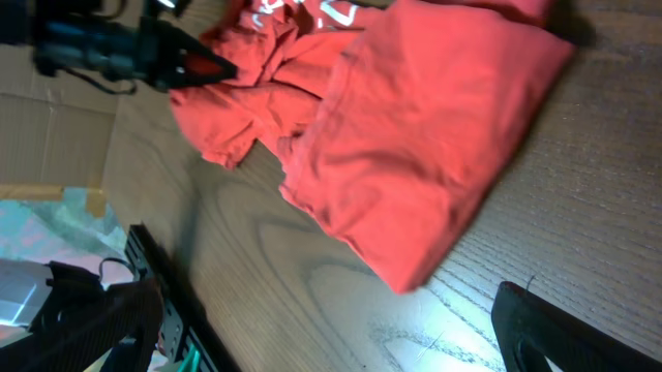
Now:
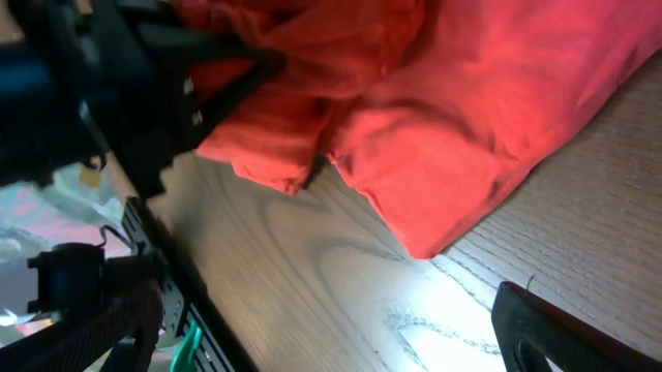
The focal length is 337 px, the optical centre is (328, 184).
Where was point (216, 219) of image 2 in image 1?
[214, 243]
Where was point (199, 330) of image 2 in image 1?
[197, 353]
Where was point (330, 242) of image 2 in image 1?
[319, 261]
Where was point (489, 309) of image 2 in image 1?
[463, 318]
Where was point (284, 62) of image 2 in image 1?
moved
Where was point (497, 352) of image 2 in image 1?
[472, 360]
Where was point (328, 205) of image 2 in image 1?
[316, 225]
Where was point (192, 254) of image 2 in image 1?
[192, 279]
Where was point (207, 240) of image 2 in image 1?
[205, 264]
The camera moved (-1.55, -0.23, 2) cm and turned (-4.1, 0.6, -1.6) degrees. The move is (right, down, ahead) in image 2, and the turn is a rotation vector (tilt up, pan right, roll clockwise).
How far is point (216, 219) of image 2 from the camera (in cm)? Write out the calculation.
Match in image 1: (214, 243)
Lens distortion: small
Corrected for the turn = (214, 243) rotated by (4.1, -0.6, 1.6) degrees = (210, 215)
Disparity in x = 210 - 216 = -6 px, too small to triangulate
Depth by eye: about 43.0 cm
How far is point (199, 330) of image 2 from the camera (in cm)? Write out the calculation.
Match in image 1: (197, 353)
Lens distortion: small
Corrected for the turn = (197, 353) rotated by (4.1, -0.6, 1.6) degrees = (193, 321)
Disparity in y = 321 - 330 = -9 px, too small to triangulate
Depth by eye: about 40.4 cm
